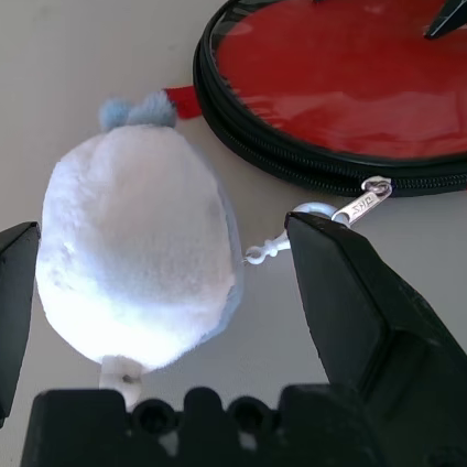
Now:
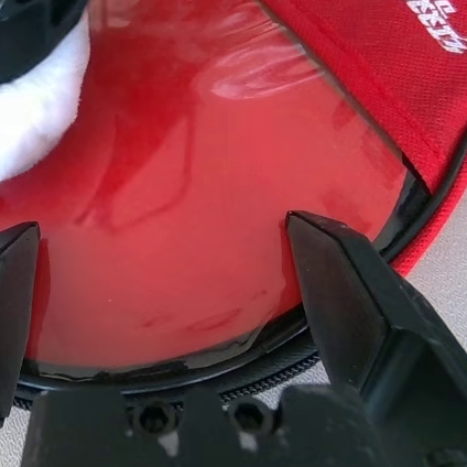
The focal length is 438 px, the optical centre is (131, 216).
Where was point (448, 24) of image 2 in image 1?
out of view
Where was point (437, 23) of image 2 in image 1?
out of view
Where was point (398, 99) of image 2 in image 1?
out of view
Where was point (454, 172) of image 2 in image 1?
out of view
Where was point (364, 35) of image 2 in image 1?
out of view
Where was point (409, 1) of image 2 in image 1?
out of view
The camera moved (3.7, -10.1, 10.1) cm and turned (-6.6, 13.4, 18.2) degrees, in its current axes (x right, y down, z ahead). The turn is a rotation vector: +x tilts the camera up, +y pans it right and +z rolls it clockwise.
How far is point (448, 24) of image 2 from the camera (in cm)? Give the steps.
In image 1: out of view, so can't triangulate
Depth ≈ 13.8 cm
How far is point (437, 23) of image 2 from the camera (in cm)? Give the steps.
In image 1: out of view, so can't triangulate
Depth ≈ 13.9 cm
